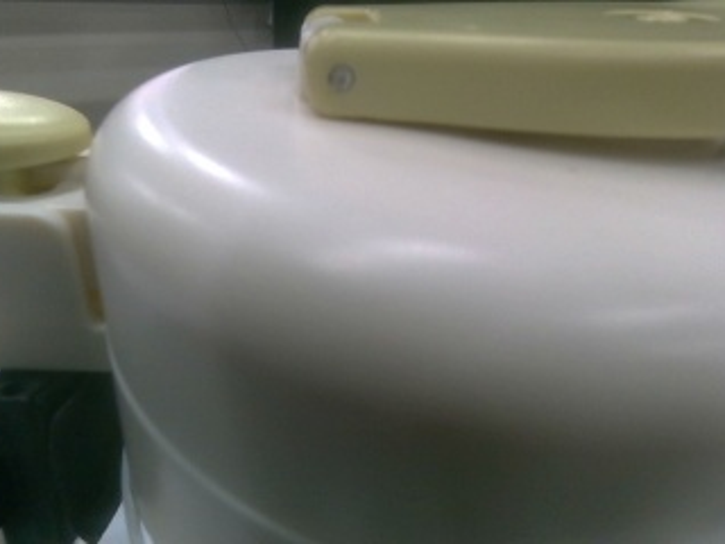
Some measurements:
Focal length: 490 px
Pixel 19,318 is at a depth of 6 centimetres.
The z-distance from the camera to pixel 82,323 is 6 centimetres.
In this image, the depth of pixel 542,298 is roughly 5 centimetres.
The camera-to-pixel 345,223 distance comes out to 5 centimetres.
